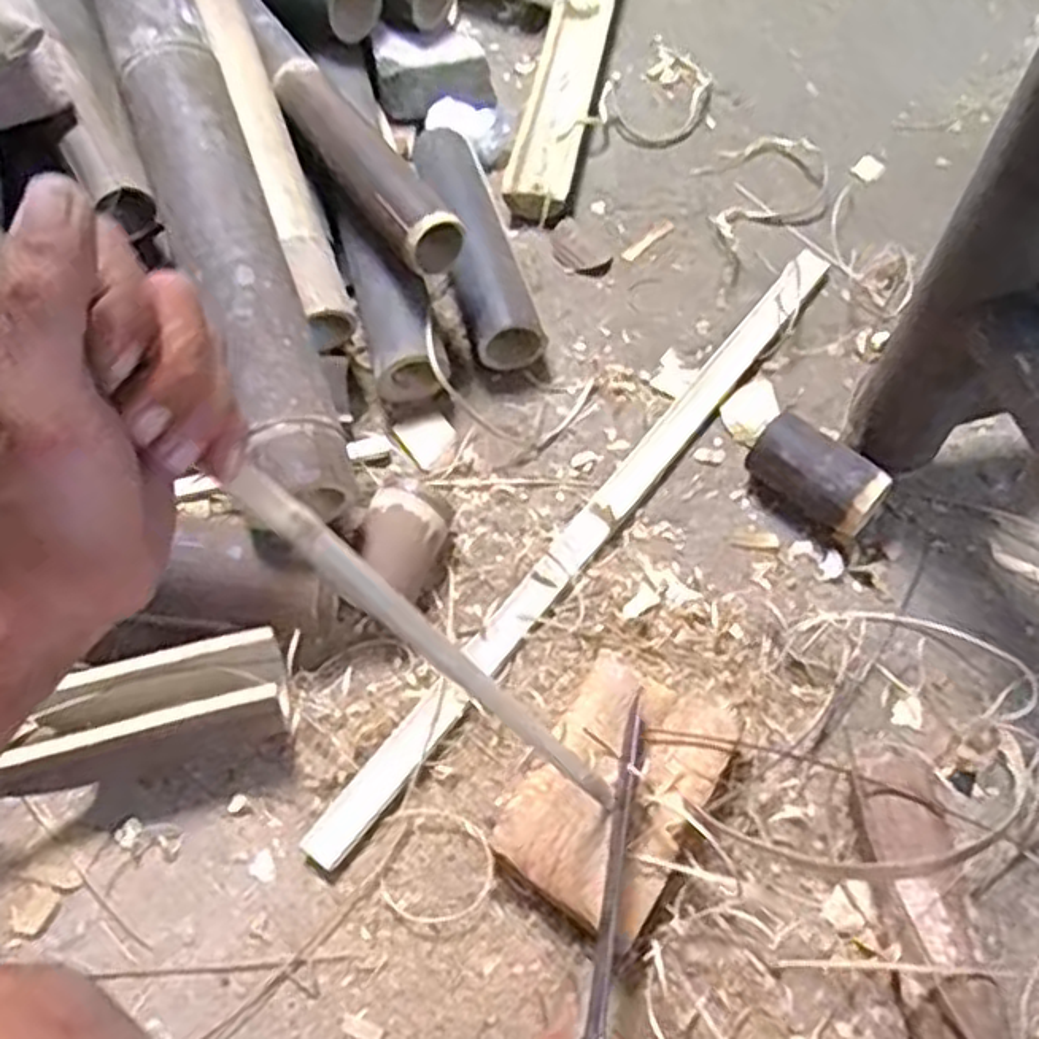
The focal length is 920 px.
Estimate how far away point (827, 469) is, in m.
0.716
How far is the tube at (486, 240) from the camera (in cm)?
87.4
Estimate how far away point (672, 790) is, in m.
0.613
